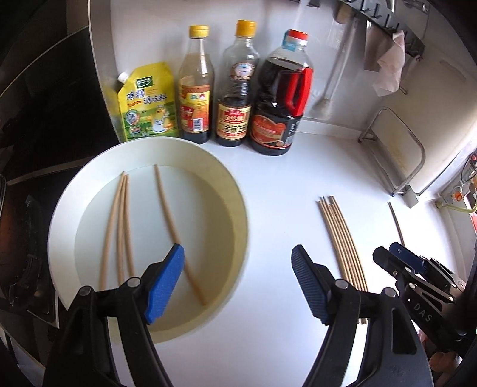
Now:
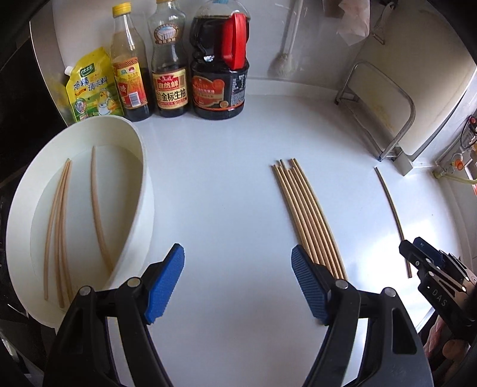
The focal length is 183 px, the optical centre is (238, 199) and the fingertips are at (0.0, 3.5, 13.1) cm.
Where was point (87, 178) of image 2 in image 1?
[154, 196]
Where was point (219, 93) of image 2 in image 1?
[278, 134]
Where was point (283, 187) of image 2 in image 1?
[327, 220]
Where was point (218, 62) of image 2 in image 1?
[282, 107]
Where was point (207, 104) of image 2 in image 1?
[265, 141]
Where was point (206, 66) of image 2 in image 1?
[270, 107]
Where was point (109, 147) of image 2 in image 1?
[174, 169]
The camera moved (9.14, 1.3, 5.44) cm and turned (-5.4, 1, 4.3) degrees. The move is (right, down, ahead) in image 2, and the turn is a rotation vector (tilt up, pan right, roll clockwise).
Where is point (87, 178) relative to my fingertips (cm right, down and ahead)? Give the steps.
Same point in image 1: (154, 196)
Lens distortion: too large to triangulate
Depth ≈ 20.5 cm
Right of the camera ≈ -22.7 cm
Down from the camera ≈ -3.1 cm
Offset = (right, down, depth) - fingertips = (-22.7, -3.1, 20.5) - (0.0, 3.5, 13.1) = (-22.7, -6.6, 7.4) cm
If I closed now, would that point be between the fingertips? no
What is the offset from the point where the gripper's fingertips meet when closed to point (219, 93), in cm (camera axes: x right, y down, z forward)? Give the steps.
Same point in image 1: (278, 134)
Lens distortion: too large to triangulate
Depth ≈ 26.2 cm
Right of the camera ≈ -3.0 cm
Down from the camera ≈ -17.2 cm
Offset = (right, down, depth) - fingertips = (-3.0, -17.2, 26.2) - (0.0, 3.5, 13.1) = (-3.0, -20.7, 13.1) cm
If I closed now, would that point be between the fingertips? no
